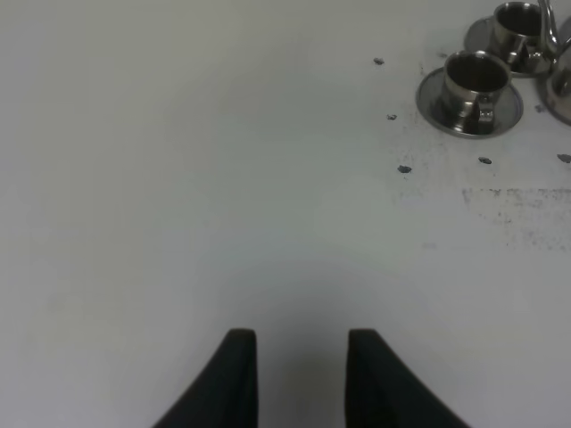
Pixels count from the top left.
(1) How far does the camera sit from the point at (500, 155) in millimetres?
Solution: The range from the camera to the point at (500, 155) is 474 mm.
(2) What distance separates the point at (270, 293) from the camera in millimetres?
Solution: From the look of it, the point at (270, 293) is 396 mm from the camera.
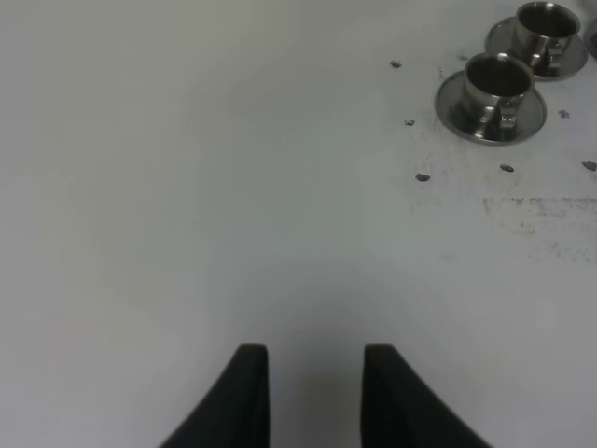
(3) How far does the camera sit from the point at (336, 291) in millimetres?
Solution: The range from the camera to the point at (336, 291) is 403 mm.
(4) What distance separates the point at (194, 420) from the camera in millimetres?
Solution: From the look of it, the point at (194, 420) is 87 mm from the camera.
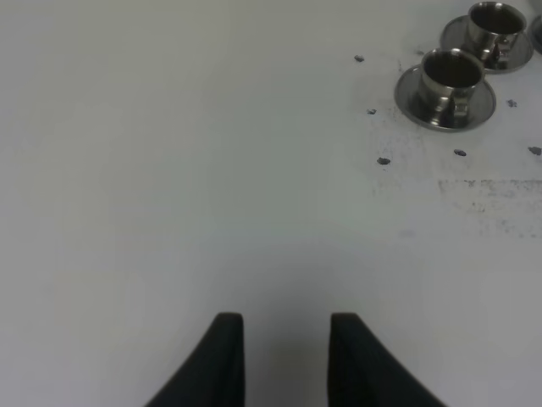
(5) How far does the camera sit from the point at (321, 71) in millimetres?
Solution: The range from the camera to the point at (321, 71) is 533 mm.
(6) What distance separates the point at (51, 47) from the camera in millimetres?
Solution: From the look of it, the point at (51, 47) is 548 mm from the camera.
